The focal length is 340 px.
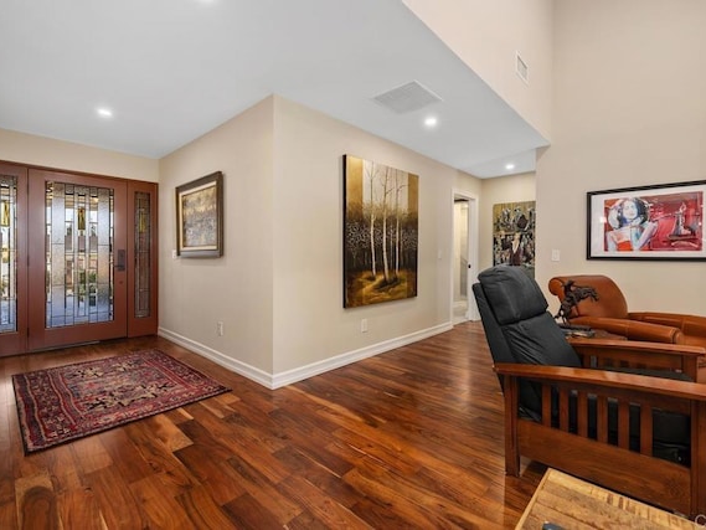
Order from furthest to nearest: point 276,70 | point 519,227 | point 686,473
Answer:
point 519,227 > point 276,70 > point 686,473

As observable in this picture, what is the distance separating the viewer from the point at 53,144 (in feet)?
12.9

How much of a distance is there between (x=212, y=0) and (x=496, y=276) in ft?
6.77

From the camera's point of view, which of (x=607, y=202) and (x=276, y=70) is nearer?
(x=276, y=70)

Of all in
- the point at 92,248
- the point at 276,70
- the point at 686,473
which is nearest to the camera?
the point at 686,473

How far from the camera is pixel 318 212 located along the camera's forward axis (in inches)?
124

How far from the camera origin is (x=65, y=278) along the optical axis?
4.09 m

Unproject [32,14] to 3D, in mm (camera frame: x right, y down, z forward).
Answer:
(-1769, -1387, 1942)

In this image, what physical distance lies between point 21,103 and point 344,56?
9.59 feet

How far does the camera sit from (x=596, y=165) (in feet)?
11.6

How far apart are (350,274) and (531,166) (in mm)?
3515

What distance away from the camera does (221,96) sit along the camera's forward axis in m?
2.85

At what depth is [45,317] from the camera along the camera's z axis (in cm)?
396

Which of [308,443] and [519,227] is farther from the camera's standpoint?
[519,227]

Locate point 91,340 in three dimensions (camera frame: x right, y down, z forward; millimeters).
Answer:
(-3190, 926, 4261)

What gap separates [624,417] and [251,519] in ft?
5.19

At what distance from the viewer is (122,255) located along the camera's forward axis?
4.43 metres

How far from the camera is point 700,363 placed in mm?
2189

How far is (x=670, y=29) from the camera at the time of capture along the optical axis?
318cm

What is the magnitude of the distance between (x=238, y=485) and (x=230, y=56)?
2.53 metres

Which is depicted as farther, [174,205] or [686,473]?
[174,205]

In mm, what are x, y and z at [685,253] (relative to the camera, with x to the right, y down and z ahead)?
(3102, -103, 3092)

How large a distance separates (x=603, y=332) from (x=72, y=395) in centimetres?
403
